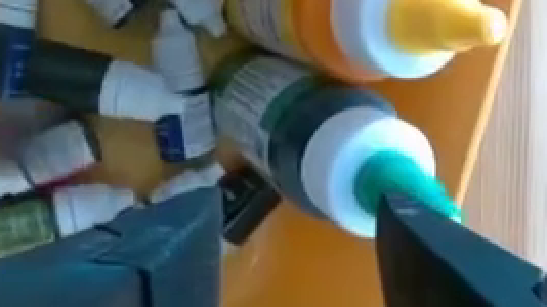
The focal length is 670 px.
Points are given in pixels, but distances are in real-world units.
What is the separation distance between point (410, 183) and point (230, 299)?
0.11 m

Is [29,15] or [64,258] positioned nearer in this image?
[64,258]

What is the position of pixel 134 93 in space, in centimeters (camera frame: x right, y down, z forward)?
(-4.0, -1.8, 19.1)

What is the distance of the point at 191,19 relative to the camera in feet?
0.64

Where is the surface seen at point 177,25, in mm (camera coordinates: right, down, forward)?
(-29, -38, 195)

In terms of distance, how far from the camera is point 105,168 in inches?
8.31

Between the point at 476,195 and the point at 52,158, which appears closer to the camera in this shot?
the point at 52,158

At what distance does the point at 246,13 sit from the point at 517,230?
0.17 m

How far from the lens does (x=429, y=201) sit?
0.13 meters

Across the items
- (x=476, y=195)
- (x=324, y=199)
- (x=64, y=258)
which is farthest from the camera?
(x=476, y=195)

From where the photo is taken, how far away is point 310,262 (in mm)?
220

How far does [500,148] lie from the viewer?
27.7 centimetres

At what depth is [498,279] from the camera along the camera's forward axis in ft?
0.25

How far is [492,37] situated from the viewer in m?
0.12

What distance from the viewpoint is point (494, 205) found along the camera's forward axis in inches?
11.20

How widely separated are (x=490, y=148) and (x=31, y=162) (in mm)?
180

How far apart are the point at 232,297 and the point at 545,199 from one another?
5.91 inches
